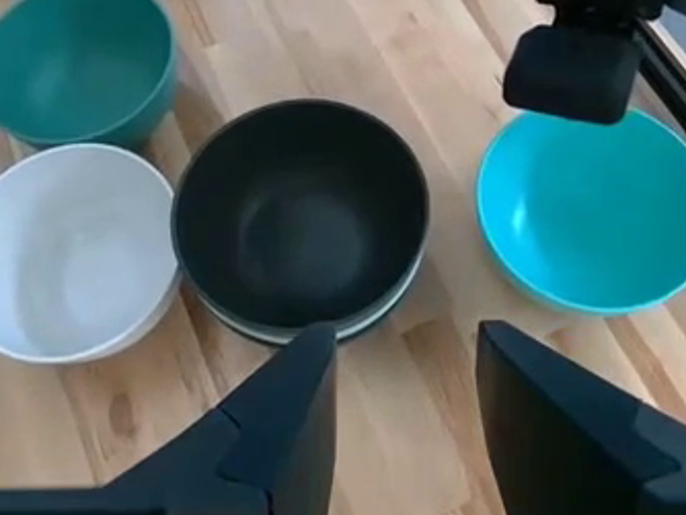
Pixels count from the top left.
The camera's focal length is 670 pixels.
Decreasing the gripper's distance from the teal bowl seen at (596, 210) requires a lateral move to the right.
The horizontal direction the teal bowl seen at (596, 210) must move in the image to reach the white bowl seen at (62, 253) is left.
